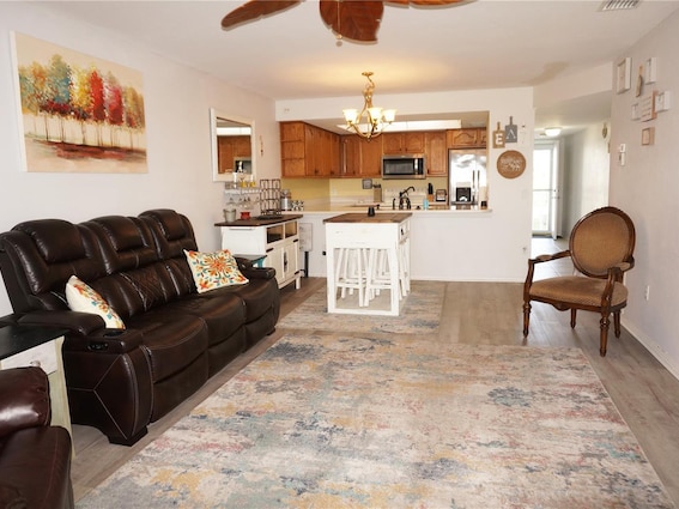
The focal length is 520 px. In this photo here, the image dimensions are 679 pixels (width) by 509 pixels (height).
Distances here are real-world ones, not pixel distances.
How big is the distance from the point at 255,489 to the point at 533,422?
1482mm

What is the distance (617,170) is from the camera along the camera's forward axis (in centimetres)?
483

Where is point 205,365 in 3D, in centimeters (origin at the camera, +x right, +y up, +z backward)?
(-83, -69, -325)

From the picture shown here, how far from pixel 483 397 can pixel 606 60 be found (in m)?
3.76

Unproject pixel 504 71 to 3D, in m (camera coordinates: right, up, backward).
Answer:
(1.71, 1.89, -5.40)

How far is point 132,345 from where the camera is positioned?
2598 mm

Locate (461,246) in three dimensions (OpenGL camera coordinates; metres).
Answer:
(1.59, 0.11, -6.79)

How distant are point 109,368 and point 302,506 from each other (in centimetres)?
118

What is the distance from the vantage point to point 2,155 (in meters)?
3.01

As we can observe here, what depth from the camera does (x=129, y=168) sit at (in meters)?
4.08

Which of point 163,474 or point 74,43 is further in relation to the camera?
point 74,43

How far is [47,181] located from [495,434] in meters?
3.05

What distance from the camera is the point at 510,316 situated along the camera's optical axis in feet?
16.2

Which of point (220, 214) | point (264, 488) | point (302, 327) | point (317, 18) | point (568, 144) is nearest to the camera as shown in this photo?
point (264, 488)

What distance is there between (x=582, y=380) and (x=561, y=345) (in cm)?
76

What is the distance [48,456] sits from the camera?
1617mm

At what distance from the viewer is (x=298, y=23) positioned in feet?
12.2

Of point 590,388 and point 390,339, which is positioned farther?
point 390,339

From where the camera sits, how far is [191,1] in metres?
3.27

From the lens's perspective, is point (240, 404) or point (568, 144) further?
point (568, 144)

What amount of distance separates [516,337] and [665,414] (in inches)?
59.2

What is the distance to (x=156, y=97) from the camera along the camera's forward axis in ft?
14.7

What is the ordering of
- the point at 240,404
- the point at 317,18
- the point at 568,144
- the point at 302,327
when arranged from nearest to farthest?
1. the point at 240,404
2. the point at 317,18
3. the point at 302,327
4. the point at 568,144
